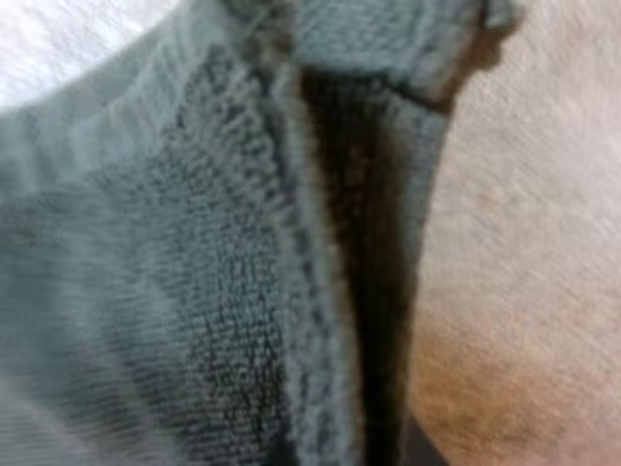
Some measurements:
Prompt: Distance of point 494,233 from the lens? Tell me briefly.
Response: Roughly 19.5 centimetres from the viewpoint.

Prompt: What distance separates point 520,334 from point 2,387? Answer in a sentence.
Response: The distance is about 16.2 centimetres.

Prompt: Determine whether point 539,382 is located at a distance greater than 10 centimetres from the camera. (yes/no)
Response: yes

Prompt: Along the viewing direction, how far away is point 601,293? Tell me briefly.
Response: About 19.5 centimetres from the camera.

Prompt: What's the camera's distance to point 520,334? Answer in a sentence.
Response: That's 19.7 centimetres.

